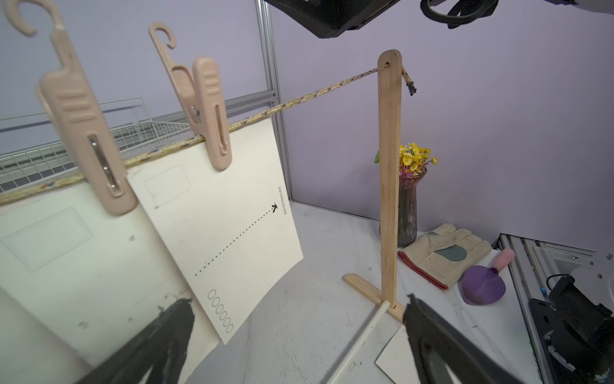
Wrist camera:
[request] How far forward is the postcards seen at (232,226), measured from the fingertips along where the gripper points?
[reply] 6.2 cm.
[request] Relative to my fingertips, how far to the side is the postcards seen at (232,226)?
[reply] Left 4.9 cm.
